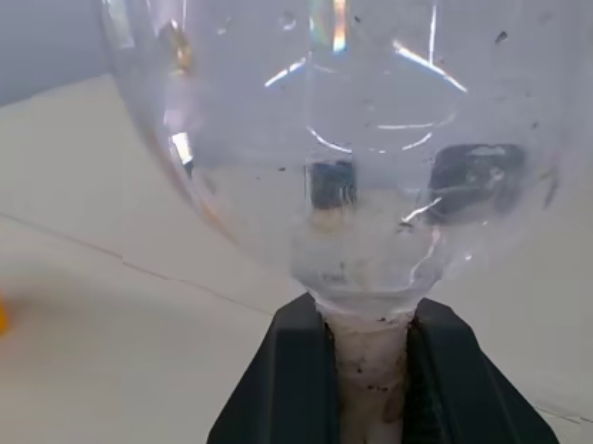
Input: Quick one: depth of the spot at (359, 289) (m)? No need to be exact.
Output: around 0.07 meters
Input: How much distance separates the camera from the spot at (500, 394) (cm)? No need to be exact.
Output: around 7 centimeters
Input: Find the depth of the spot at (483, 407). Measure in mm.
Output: around 64 millimeters
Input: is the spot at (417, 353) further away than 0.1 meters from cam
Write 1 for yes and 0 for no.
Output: 0
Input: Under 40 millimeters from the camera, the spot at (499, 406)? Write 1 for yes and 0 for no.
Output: 0
